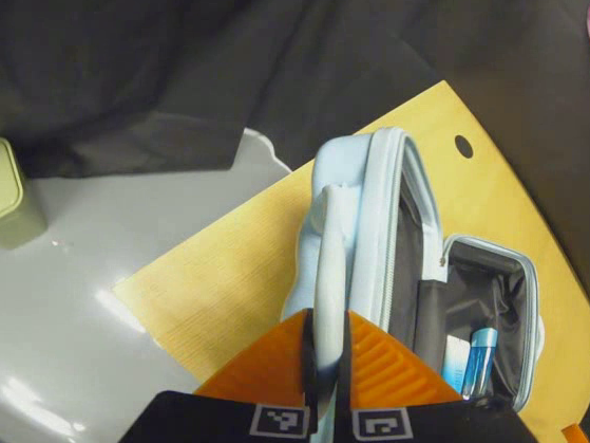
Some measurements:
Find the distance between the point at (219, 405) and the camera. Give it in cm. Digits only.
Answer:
7
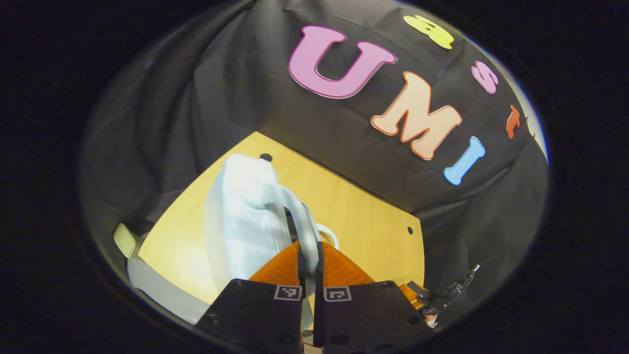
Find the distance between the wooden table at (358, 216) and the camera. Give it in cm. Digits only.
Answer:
62
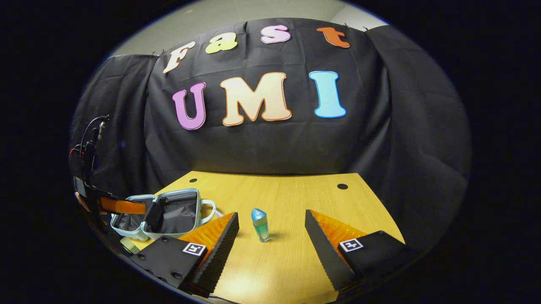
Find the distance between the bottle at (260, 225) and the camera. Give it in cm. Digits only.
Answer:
30
